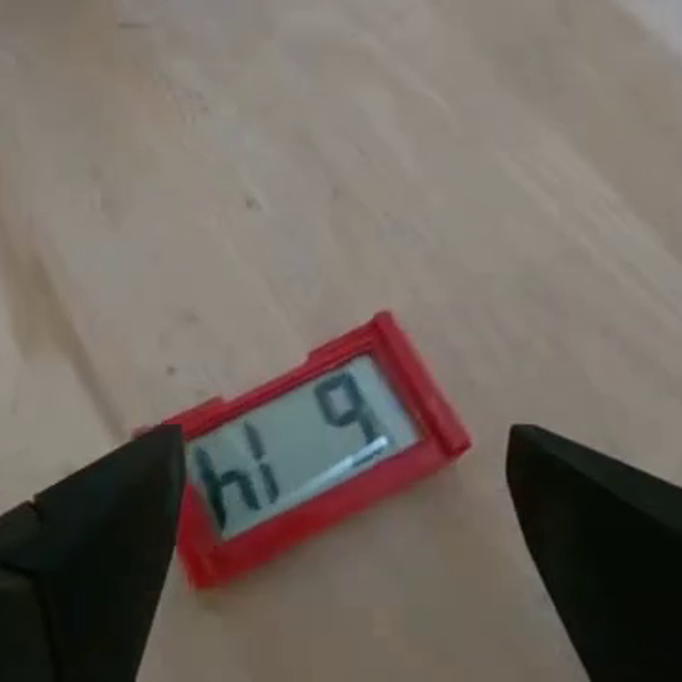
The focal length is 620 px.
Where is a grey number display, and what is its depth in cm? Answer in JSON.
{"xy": [311, 455], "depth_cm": 12.7}
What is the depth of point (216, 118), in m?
0.18
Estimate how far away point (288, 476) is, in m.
0.13
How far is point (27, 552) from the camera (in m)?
0.06
